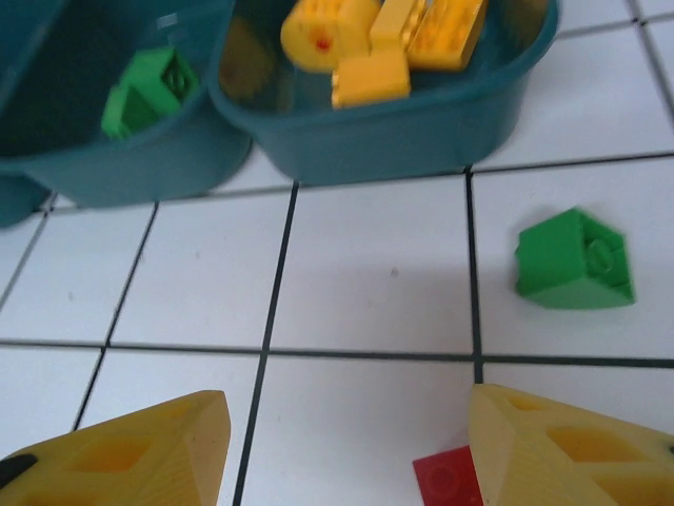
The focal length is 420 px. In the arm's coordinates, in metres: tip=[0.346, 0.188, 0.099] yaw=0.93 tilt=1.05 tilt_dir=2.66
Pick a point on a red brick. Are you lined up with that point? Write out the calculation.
Red brick: at (448, 480)
Where the gripper would land if it went straight down: (406, 458)
Gap right in the picture ≈ 0.017 m
Gap up in the picture ≈ -0.011 m
Picture right, in the arm's axes = (cos(yaw), sin(yaw)) = (cos(0.93), sin(0.93)) = (0.598, 0.802)
Picture up, in the arm's axes = (-sin(yaw), cos(yaw)) = (-0.802, 0.598)
Move = gap right * picture right + gap up * picture up = 0.017 * (0.598, 0.802) + (-0.011) * (-0.802, 0.598) = (0.019, 0.007) m
Goal = tip + move = (0.346, 0.188) + (0.019, 0.007) = (0.365, 0.195) m
Distance to move = sqrt(0.019^2 + 0.007^2) = 0.02025 m
Lined up (within 0.02 m)? 0.02025 >= 0.02, so no
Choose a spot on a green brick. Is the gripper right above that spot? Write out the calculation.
Green brick: at (574, 263)
Where the gripper would land if it went straight down: (406, 458)
Gap right in the picture ≈ 0.073 m
Gap up in the picture ≈ 0.059 m
Picture right, in the arm's axes = (cos(yaw), sin(yaw)) = (cos(0.93), sin(0.93)) = (0.598, 0.802)
Picture up, in the arm's axes = (-sin(yaw), cos(yaw)) = (-0.802, 0.598)
Move = gap right * picture right + gap up * picture up = 0.073 * (0.598, 0.802) + 0.059 * (-0.802, 0.598) = (-0.004, 0.094) m
Goal = tip + move = (0.346, 0.188) + (-0.004, 0.094) = (0.342, 0.282) m
Distance to move = sqrt((-0.004)^2 + 0.094^2) = 0.094 m
Lined up (within 0.02 m)? 0.094 >= 0.02, so no
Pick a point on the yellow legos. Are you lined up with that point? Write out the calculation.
Yellow legos: at (364, 45)
Where the gripper would land if it went straight down: (406, 458)
Gap right in the picture ≈ 0.001 m
Gap up in the picture ≈ 0.226 m
Picture right, in the arm's axes = (cos(yaw), sin(yaw)) = (cos(0.93), sin(0.93)) = (0.598, 0.802)
Picture up, in the arm's axes = (-sin(yaw), cos(yaw)) = (-0.802, 0.598)
Move = gap right * picture right + gap up * picture up = 0.001 * (0.598, 0.802) + 0.226 * (-0.802, 0.598) = (-0.181, 0.136) m
Goal = tip + move = (0.346, 0.188) + (-0.181, 0.136) = (0.165, 0.324) m
Distance to move = sqrt((-0.181)^2 + 0.136^2) = 0.226 m
Lined up (within 0.02 m)? 0.226 >= 0.02, so no
